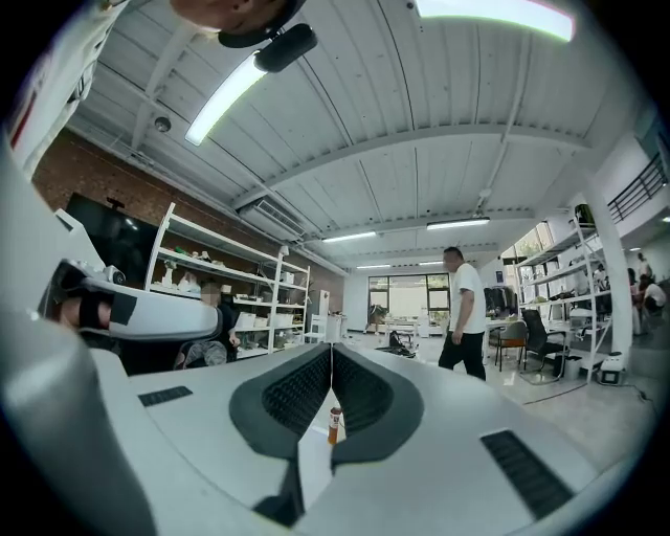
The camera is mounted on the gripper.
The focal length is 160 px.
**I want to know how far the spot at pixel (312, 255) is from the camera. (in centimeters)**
478.2 centimeters

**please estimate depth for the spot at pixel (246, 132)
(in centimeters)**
148.1 centimeters

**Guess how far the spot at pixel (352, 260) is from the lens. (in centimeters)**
568.7 centimeters

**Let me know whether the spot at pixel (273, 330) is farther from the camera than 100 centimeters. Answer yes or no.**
yes

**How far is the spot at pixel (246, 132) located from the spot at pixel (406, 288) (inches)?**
242.6 inches

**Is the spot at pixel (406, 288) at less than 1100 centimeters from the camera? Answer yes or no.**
yes

